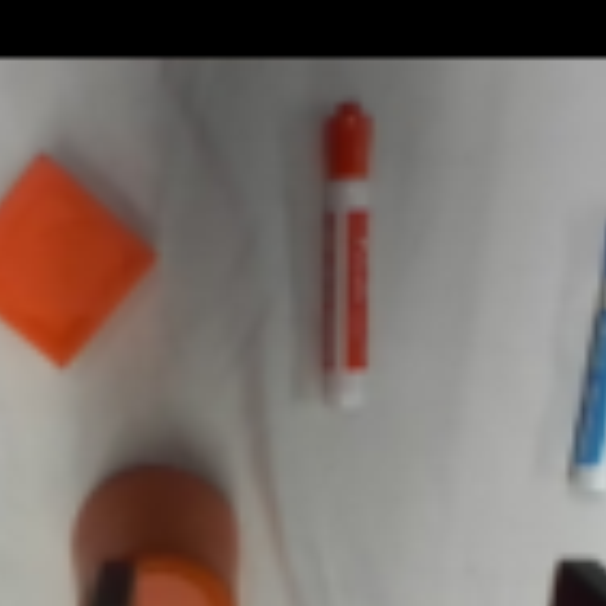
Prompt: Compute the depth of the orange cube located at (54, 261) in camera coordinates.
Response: 11.1 inches

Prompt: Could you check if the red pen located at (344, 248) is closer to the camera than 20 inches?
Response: Yes

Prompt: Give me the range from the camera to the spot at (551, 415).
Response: 14.9 inches

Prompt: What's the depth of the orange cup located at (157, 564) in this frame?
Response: 10.3 inches

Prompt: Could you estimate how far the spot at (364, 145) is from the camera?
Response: 13.5 inches

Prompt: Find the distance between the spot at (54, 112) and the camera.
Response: 12.9 inches

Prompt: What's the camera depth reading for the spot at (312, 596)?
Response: 14.0 inches

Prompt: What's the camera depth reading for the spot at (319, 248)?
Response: 13.9 inches

